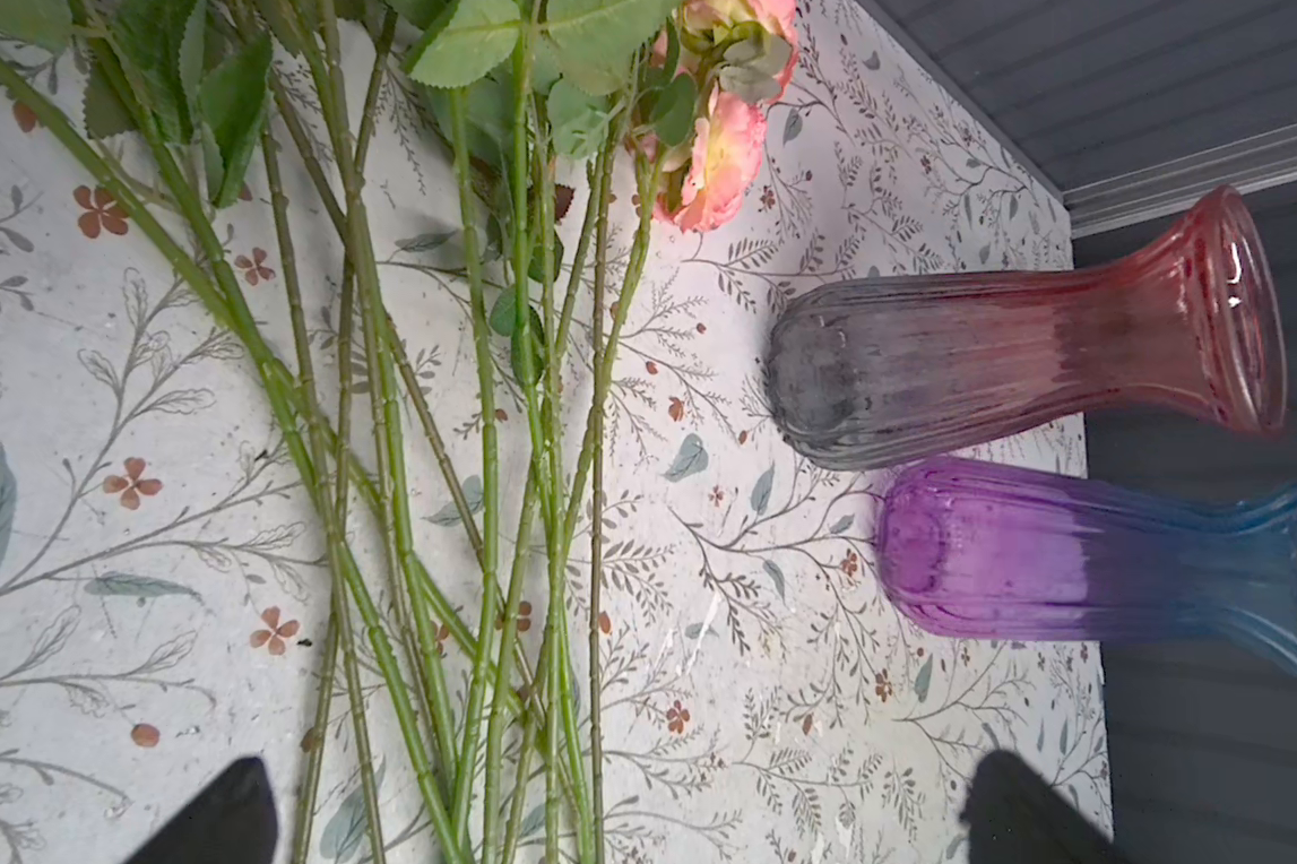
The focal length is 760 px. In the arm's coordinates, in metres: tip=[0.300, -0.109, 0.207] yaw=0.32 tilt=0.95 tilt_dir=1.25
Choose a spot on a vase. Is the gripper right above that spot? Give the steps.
Vase: pixel (909, 368)
Going straight down, the gripper lands at: (210, 663)
Gap right in the image ≈ 0.280 m
Gap up in the image ≈ 0.115 m
Image right, in the arm's axes = (cos(yaw), sin(yaw)) = (cos(0.32), sin(0.32)) = (0.949, 0.315)
Image up, in the arm's axes = (-sin(yaw), cos(yaw)) = (-0.315, 0.949)
Move = gap right × image right + gap up × image up = 0.280 × (0.949, 0.315) + 0.115 × (-0.315, 0.949) = (0.229, 0.197) m
Target = tip + move = (0.300, -0.109) + (0.229, 0.197) = (0.529, 0.088) m
Length of the move = √(0.229² + 0.197²) = 0.302 m
Lined up (within 0.02 m)? 0.302 ≥ 0.02, so no
